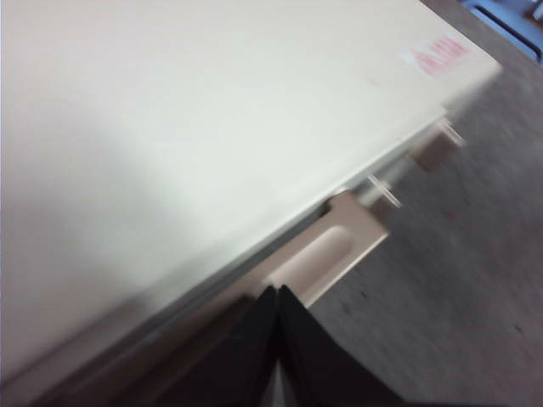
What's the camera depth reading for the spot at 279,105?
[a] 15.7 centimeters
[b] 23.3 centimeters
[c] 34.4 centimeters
[a] 15.7 centimeters
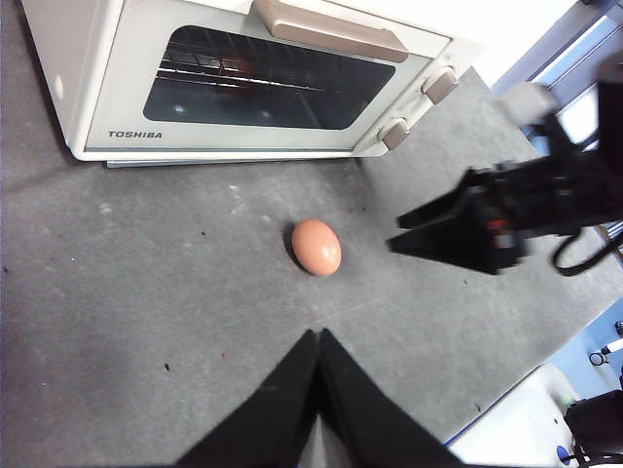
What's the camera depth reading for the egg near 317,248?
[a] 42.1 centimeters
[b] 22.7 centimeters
[a] 42.1 centimeters
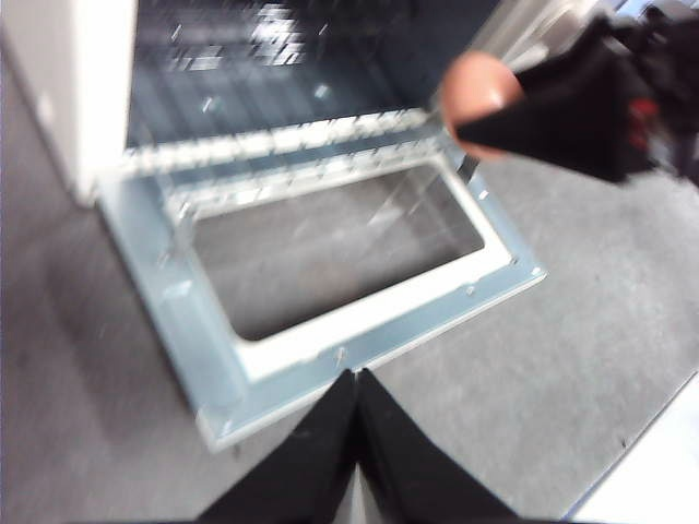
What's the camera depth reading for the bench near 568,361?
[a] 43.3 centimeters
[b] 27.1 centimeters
[a] 43.3 centimeters
